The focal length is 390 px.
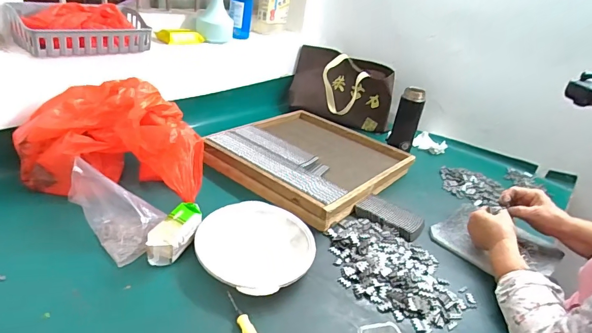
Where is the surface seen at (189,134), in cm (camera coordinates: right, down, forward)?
(-21.4, -6.4, 78.3)

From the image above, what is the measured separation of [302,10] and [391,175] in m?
0.690

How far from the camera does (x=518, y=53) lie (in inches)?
44.15

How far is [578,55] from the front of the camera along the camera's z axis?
0.968 metres

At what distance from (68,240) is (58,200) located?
5.95 inches

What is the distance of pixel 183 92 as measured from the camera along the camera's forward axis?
3.437 feet

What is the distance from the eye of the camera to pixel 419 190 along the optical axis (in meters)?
0.959

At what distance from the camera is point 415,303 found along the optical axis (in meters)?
0.609

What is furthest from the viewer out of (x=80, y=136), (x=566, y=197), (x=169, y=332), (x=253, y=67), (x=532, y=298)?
(x=253, y=67)

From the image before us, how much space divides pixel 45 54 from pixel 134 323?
1.785ft

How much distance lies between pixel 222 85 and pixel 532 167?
921 millimetres

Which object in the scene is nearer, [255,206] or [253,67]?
[255,206]

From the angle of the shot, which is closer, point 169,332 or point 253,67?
point 169,332

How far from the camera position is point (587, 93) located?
58.6cm

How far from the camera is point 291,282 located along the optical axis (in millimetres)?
599

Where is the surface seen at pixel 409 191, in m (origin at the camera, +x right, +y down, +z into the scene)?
(0.278, 0.060, 0.951)

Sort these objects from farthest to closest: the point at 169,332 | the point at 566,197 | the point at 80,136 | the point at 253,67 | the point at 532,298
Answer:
the point at 253,67
the point at 566,197
the point at 80,136
the point at 532,298
the point at 169,332

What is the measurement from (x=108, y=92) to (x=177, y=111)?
13.7 cm

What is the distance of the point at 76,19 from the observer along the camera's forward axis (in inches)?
30.46

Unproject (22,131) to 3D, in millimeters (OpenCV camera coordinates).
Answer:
(-497, -64, 705)

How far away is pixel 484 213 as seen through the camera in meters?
0.740

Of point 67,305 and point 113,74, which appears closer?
point 67,305

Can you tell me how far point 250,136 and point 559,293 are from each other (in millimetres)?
704
